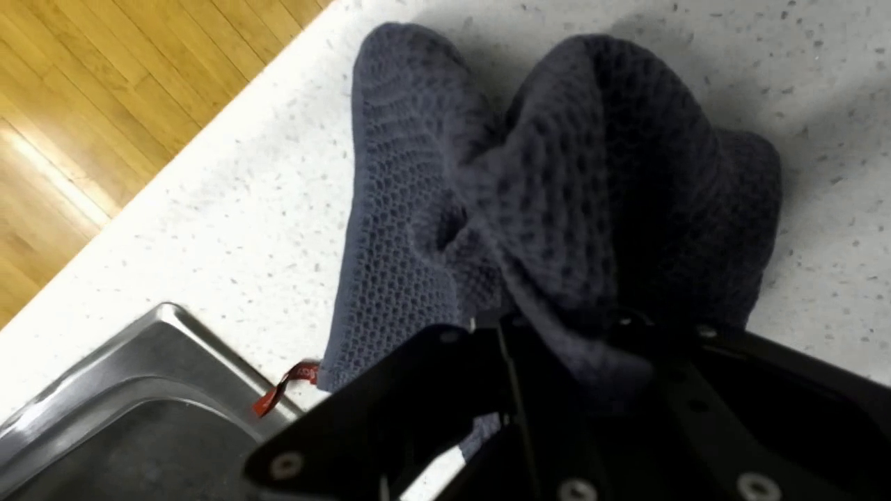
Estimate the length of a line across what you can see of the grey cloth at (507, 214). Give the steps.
True size: about 14.6 cm
Edges: (352, 206), (775, 229)
Apparent size = sqrt((775 - 352)^2 + (229 - 206)^2) = 424 px
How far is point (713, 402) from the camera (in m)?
0.09
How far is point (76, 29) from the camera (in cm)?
112.5
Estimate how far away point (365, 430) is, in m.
0.09
